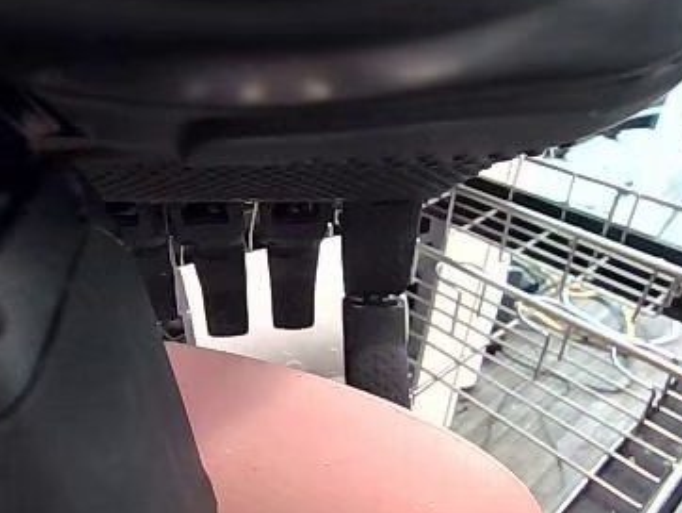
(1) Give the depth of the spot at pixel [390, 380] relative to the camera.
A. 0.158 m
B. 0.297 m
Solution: A
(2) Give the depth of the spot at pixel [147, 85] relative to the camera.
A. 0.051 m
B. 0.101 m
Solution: A
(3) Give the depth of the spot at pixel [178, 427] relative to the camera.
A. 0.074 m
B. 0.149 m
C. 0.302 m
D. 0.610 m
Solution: A
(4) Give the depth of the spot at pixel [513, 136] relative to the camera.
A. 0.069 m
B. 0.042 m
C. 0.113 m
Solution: A
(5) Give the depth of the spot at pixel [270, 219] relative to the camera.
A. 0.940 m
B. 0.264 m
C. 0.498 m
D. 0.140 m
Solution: D
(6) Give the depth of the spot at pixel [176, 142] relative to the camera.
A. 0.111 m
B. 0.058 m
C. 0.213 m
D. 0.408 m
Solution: B
